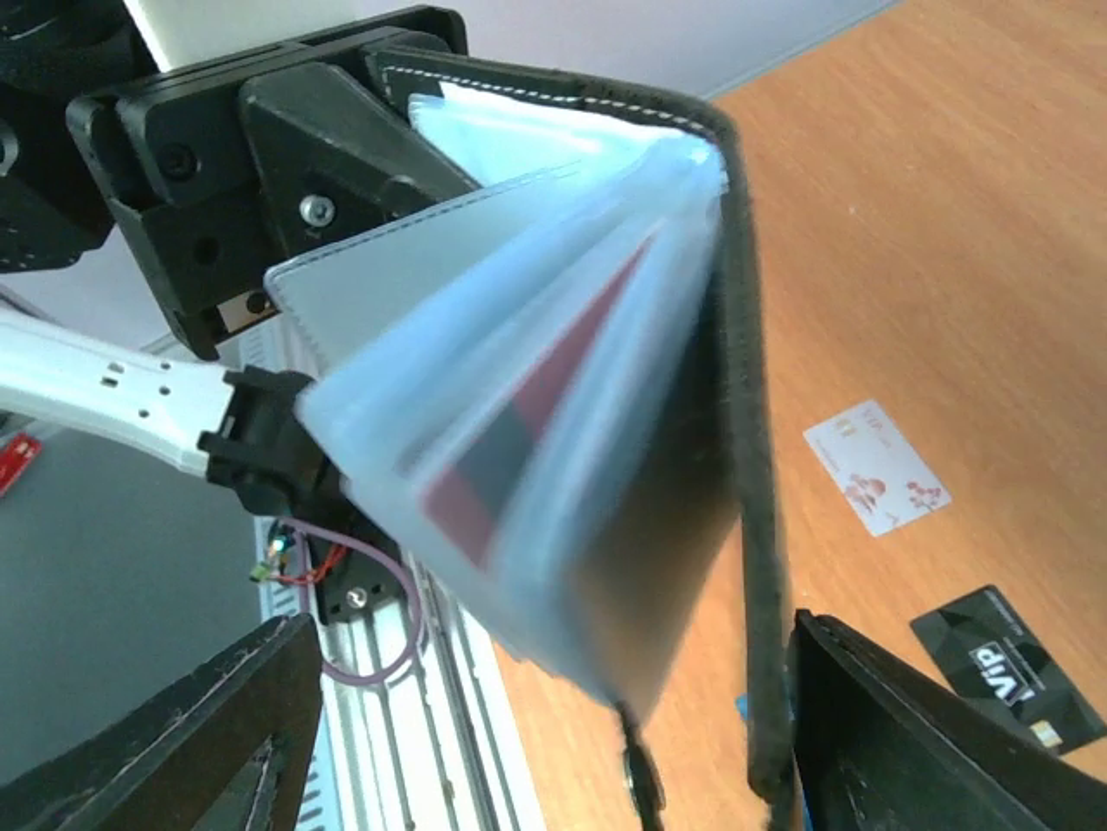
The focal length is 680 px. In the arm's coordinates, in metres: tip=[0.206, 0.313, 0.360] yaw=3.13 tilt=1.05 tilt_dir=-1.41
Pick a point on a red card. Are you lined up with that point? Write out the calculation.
Red card: pixel (557, 395)
Spot straight below the gripper: (553, 651)
Offset right in the picture: about 0.010 m
Offset up in the picture: about 0.024 m
Picture right, in the arm's axes = (cos(yaw), sin(yaw)) = (cos(3.13), sin(3.13)) = (-1.000, 0.012)
Picture up, in the arm's axes = (-sin(yaw), cos(yaw)) = (-0.012, -1.000)
Move = offset right * picture right + offset up * picture up = 0.010 * (-1.000, 0.012) + 0.024 * (-0.012, -1.000) = (-0.010, -0.024) m
Goal = tip + move = (0.206, 0.313) + (-0.010, -0.024) = (0.196, 0.289) m
Length of the move = sqrt((-0.010)^2 + (-0.024)^2) = 0.026 m
Lined up (within 0.02 m)? 0.026 >= 0.02, so no
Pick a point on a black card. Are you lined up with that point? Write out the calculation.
Black card: pixel (1007, 658)
Spot straight below the gripper: (553, 651)
Offset right in the picture: about 0.155 m
Offset up in the picture: about 0.064 m
Picture right, in the arm's axes = (cos(yaw), sin(yaw)) = (cos(3.13), sin(3.13)) = (-1.000, 0.012)
Picture up, in the arm's axes = (-sin(yaw), cos(yaw)) = (-0.012, -1.000)
Move = offset right * picture right + offset up * picture up = 0.155 * (-1.000, 0.012) + 0.064 * (-0.012, -1.000) = (-0.156, -0.062) m
Goal = tip + move = (0.206, 0.313) + (-0.156, -0.062) = (0.050, 0.251) m
Length of the move = sqrt((-0.156)^2 + (-0.062)^2) = 0.168 m
Lined up (within 0.02 m)? 0.168 >= 0.02, so no
